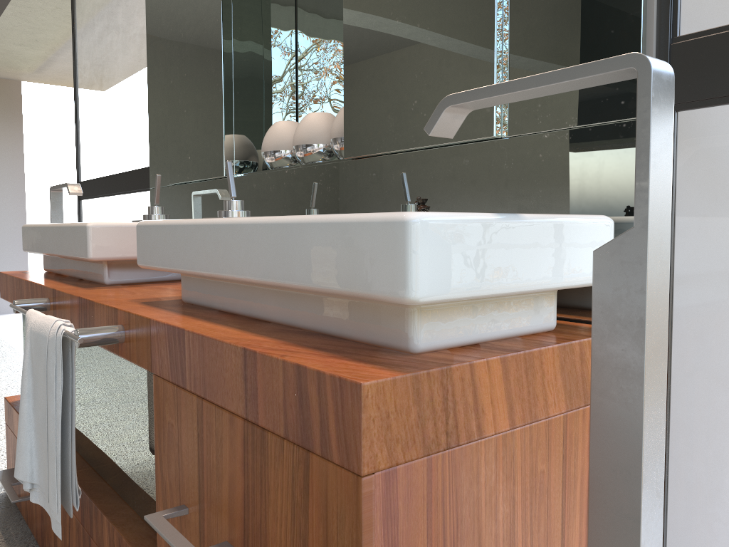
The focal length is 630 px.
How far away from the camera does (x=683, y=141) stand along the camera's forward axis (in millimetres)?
4674

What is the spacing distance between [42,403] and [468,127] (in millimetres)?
896

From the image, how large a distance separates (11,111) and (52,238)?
550 centimetres

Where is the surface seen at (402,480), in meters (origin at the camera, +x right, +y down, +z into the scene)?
(0.04, 0.20, 0.58)

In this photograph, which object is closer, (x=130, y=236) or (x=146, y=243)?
(x=146, y=243)

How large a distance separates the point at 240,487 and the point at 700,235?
15.8 ft

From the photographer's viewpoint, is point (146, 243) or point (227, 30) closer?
point (146, 243)

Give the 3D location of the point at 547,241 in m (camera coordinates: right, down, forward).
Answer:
(0.20, -0.03, 0.70)

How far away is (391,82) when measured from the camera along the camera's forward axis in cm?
117

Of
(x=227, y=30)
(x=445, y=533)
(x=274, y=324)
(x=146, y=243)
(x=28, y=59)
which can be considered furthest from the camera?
(x=28, y=59)

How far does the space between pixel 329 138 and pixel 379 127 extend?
31cm

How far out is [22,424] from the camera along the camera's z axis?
1.20 metres

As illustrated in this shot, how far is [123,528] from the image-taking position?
3.70 feet

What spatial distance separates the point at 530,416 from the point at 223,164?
4.12ft

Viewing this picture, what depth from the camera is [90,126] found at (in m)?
4.90

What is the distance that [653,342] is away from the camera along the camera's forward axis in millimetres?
545

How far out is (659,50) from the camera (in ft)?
2.67

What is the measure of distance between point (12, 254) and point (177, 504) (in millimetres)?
6340

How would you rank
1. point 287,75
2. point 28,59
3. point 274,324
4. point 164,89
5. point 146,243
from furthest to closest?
point 28,59
point 164,89
point 287,75
point 146,243
point 274,324

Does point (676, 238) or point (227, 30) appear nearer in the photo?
point (227, 30)

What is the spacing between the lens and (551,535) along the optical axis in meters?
0.73

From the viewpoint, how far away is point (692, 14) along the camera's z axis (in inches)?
178

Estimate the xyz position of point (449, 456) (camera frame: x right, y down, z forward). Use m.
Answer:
(0.08, 0.19, 0.62)
